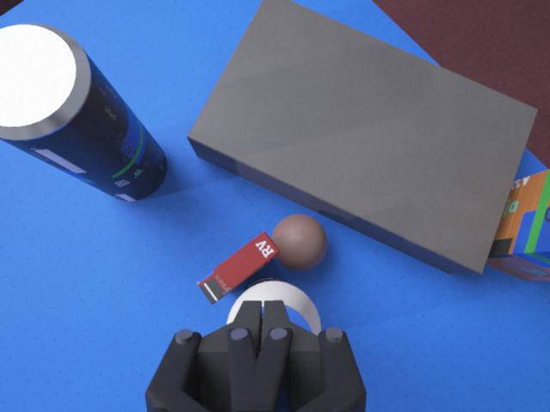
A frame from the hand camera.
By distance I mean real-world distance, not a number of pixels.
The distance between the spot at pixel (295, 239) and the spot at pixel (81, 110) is 140mm.
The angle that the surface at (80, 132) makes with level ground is 90°.
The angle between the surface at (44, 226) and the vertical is 90°.
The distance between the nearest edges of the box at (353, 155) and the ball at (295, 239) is 9mm.
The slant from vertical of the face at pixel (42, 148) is 0°.
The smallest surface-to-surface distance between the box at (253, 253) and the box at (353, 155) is 40mm.
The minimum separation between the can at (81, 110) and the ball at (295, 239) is 92mm.
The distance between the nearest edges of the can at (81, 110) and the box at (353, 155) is 23mm.
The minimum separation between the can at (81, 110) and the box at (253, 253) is 81mm.
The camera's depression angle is 79°.
